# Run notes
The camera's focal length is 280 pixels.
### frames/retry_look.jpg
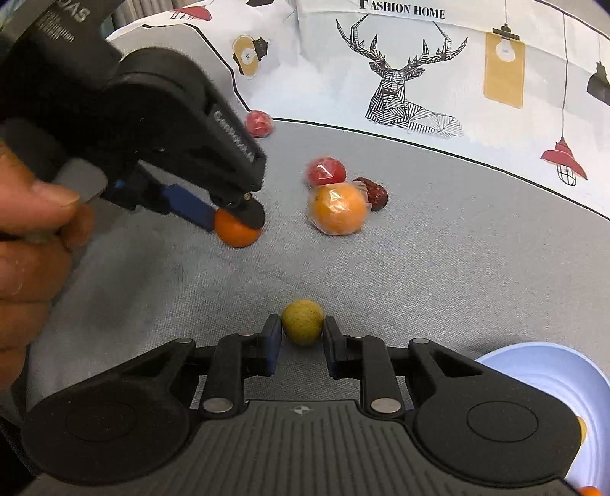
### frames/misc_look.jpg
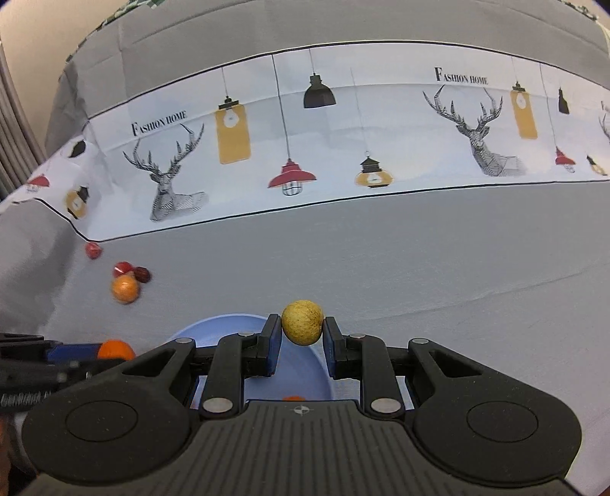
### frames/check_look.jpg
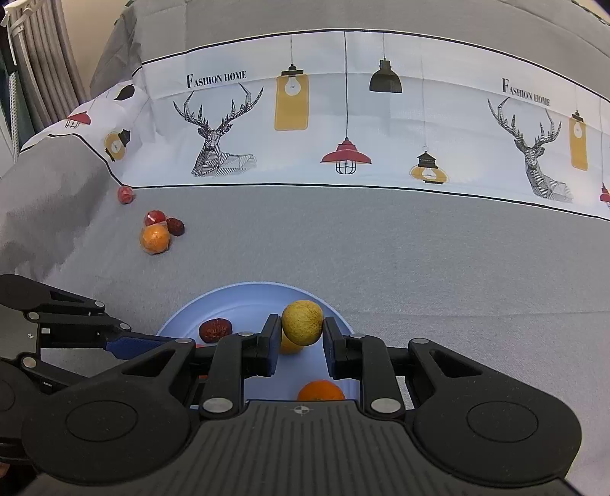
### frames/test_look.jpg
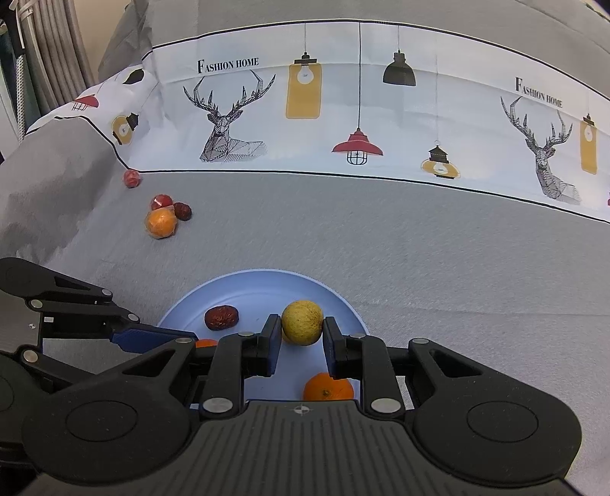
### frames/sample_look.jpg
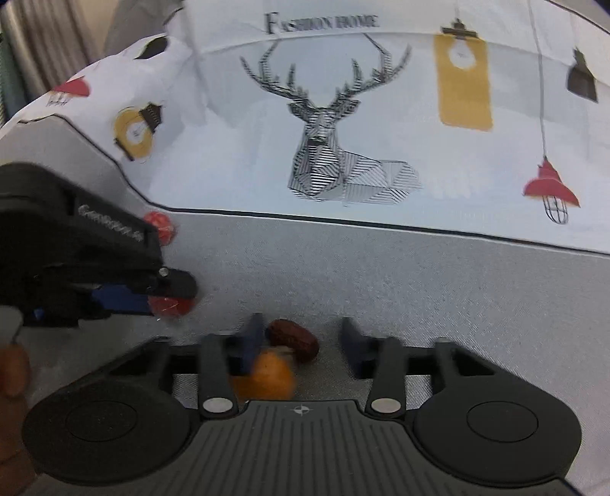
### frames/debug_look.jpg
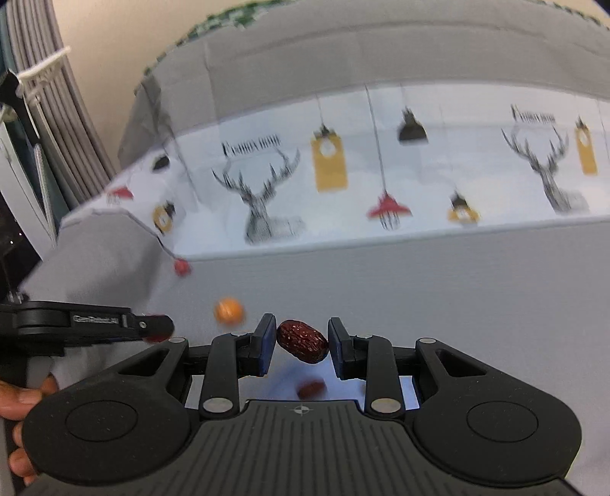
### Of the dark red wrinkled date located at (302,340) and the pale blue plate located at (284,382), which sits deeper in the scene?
The pale blue plate.

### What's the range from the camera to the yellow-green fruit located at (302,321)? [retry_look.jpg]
About 14.7cm.

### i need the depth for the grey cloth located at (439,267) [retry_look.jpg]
About 19.2cm.

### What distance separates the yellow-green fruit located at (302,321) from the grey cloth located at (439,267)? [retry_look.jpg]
About 11.2cm.

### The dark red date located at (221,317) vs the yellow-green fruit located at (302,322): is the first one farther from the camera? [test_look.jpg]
Yes.

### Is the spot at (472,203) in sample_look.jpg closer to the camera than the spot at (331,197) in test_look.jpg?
Yes.

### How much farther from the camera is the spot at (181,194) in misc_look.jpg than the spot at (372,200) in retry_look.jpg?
28.3cm.

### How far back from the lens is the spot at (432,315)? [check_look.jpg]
About 26.3cm.

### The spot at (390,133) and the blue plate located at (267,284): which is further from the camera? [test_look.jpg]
The spot at (390,133).

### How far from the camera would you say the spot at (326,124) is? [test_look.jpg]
About 45.2cm.

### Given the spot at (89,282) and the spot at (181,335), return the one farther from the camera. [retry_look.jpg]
The spot at (89,282).

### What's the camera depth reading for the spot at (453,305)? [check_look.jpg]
About 26.7cm.

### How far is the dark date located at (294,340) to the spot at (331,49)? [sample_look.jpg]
About 29.7cm.

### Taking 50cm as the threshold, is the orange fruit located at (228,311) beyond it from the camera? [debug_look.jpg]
No.

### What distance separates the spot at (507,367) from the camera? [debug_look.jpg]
About 24.3cm.

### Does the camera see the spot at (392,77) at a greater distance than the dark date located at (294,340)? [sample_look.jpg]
Yes.

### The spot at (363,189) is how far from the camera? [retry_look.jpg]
About 20.9cm.

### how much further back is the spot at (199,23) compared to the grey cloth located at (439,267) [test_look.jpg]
About 11.0cm.

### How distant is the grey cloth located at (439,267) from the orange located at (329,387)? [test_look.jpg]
About 18.4cm.

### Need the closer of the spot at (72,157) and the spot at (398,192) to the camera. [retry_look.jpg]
The spot at (72,157).

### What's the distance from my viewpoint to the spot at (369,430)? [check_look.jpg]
About 4.8cm.

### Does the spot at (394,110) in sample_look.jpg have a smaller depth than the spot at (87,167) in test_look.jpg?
Yes.

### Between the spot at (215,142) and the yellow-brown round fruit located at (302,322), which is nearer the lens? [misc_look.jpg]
The yellow-brown round fruit located at (302,322).

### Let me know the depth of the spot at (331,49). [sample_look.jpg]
About 25.5cm.

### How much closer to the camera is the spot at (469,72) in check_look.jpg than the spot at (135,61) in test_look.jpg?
14.0cm.

